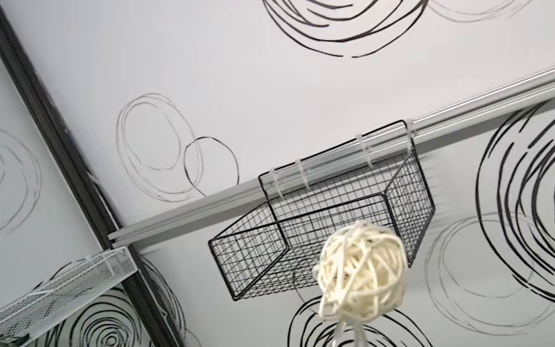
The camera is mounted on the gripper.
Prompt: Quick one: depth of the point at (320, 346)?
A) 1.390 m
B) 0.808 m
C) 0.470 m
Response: B

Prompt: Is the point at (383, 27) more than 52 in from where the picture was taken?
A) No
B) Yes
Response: A

